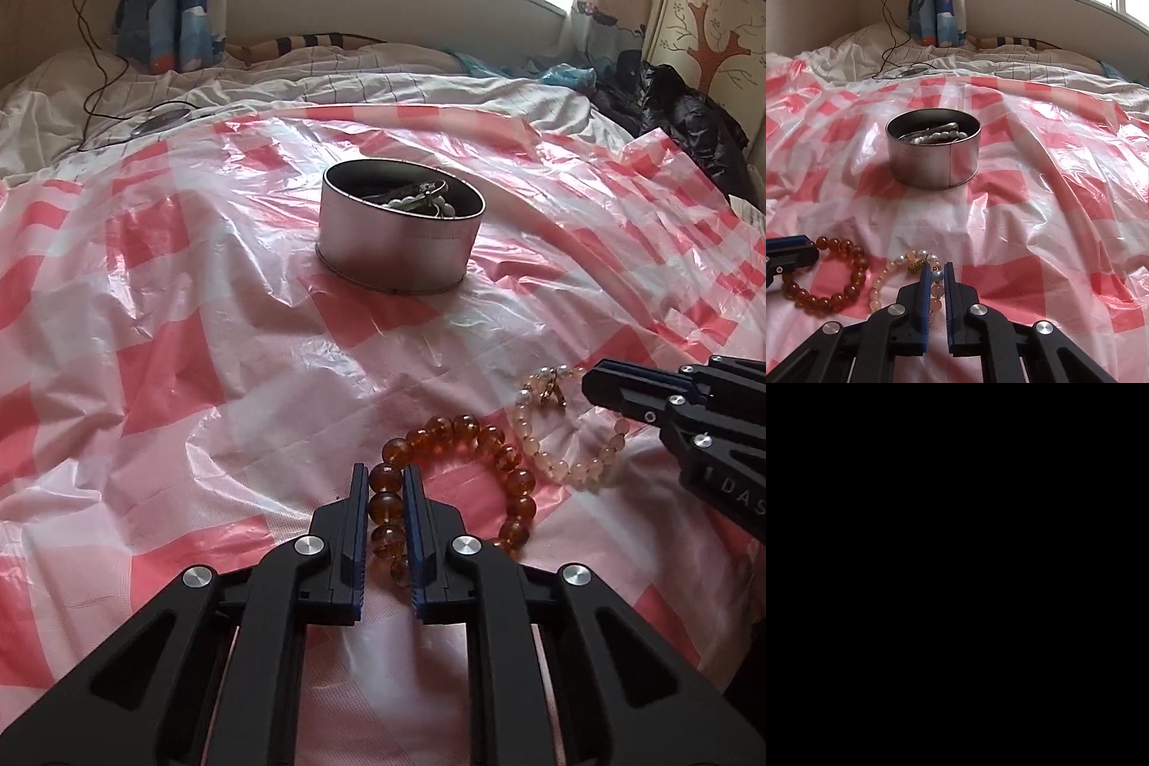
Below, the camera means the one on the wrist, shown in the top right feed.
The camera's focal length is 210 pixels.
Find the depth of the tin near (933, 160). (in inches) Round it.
7 in
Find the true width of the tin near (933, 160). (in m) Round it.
0.09 m
